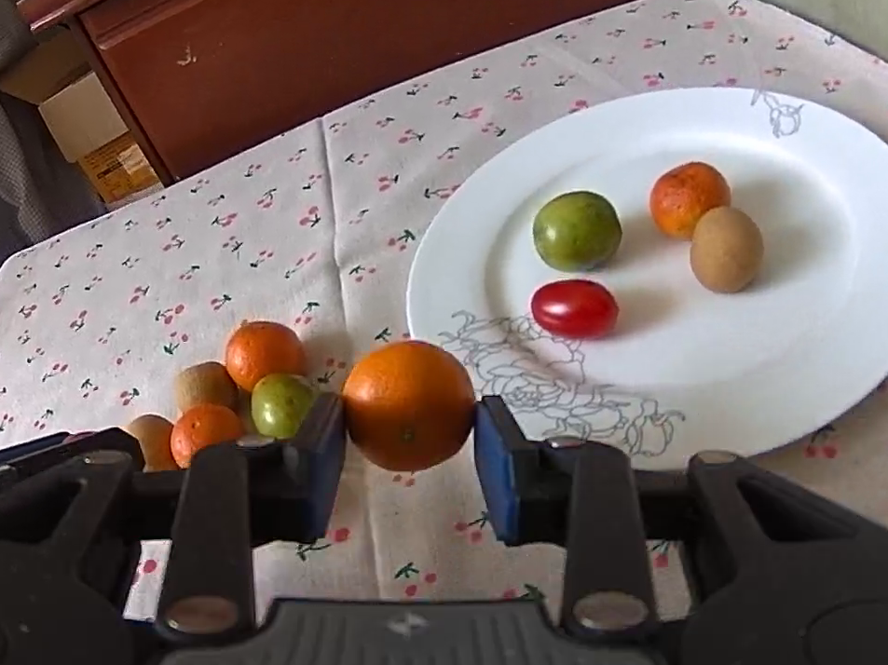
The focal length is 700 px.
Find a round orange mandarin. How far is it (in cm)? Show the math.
Position in the image: (408, 404)
Opposite edges: (394, 342), (425, 469)
Apparent size = √((425 - 394)² + (469 - 342)²) = 131 px
True size ≈ 2.8 cm
Distance from the camera = focal length × true size / apparent size = 700 × 2.8 / 131 = 15.0 cm
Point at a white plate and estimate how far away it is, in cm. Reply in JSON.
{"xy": [872, 218], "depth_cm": 20.9}
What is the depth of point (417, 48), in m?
0.457
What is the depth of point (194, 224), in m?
0.411
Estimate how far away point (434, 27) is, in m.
0.449
